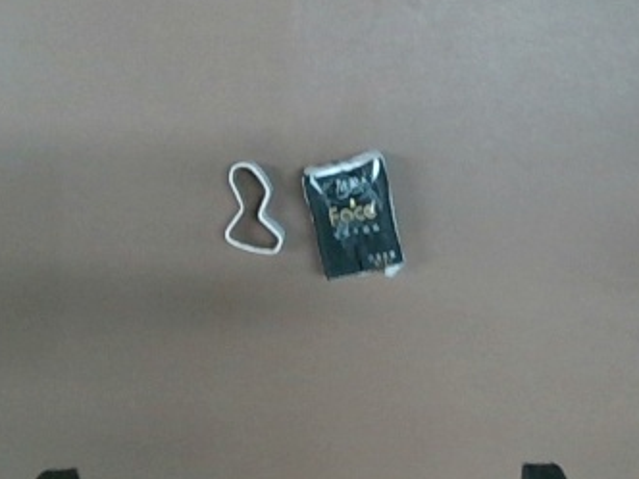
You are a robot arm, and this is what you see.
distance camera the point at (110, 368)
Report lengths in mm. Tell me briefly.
The point at (110, 368) is at a depth of 537 mm.
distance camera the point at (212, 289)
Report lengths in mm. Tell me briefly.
The point at (212, 289) is at a depth of 522 mm.
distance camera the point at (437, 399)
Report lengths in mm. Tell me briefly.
The point at (437, 399) is at a depth of 525 mm.
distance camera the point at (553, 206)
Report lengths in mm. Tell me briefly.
The point at (553, 206) is at a depth of 493 mm.
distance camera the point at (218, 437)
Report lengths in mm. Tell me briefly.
The point at (218, 437) is at a depth of 542 mm.
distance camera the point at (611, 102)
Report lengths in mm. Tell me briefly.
The point at (611, 102) is at a depth of 477 mm.
